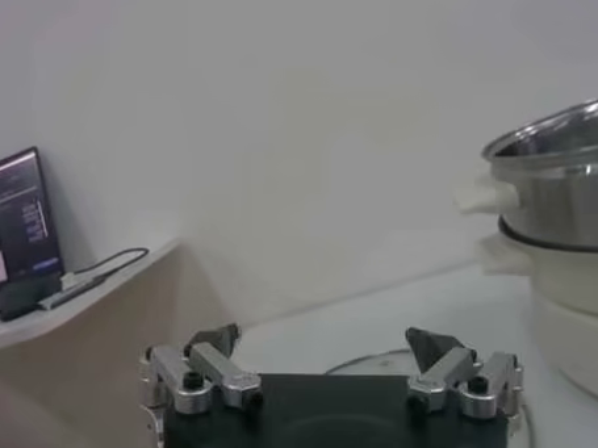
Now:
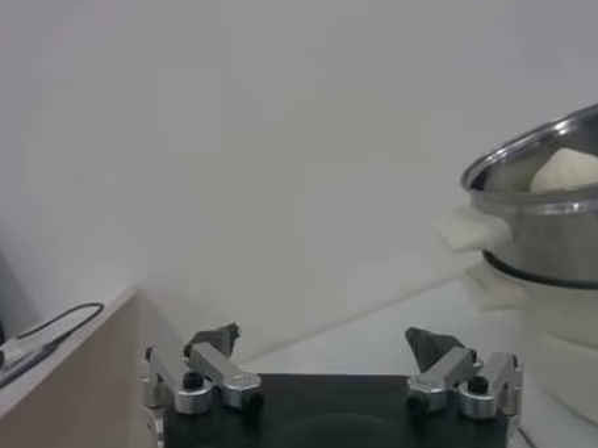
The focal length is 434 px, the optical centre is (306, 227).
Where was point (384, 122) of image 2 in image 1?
[425, 99]
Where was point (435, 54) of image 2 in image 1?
[483, 32]
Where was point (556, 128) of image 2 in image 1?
[588, 109]
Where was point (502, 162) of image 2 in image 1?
[530, 140]
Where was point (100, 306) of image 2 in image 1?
[145, 251]
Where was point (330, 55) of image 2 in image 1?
[377, 30]
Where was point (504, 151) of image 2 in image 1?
[532, 129]
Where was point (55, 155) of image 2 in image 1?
[118, 113]
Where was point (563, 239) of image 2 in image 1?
[566, 204]
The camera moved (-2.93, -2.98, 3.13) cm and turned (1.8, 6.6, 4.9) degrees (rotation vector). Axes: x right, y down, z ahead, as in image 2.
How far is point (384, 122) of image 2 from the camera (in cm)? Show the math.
Match in image 1: (425, 99)
Lens distortion: small
Without the rotation = (425, 99) rotated by (-1.8, -6.6, -4.9) degrees = (362, 109)
Disparity in x = 362 − 384 = -22 px
Pixels from centre = 362 − 306 = 56 px
Depth = (focal length × move right − pixels from centre × move ahead) / disparity = (434 × (-2.93) − 56 × 3.13) / (-22) = (-1271.62 − 175.28) / (-22) = -1446.9 / (-22) = 65.8 cm
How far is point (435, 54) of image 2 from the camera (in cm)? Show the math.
Match in image 1: (483, 32)
Lens distortion: small
Without the rotation = (483, 32) rotated by (-1.8, -6.6, -4.9) degrees = (410, 43)
Disparity in x = 410 − 435 = -25 px
Pixels from centre = 410 − 306 = 104 px
Depth = (focal length × move right − pixels from centre × move ahead) / disparity = (434 × (-2.93) − 104 × 3.13) / (-25) = (-1271.62 − 325.52) / (-25) = -1597.14 / (-25) = 63.9 cm
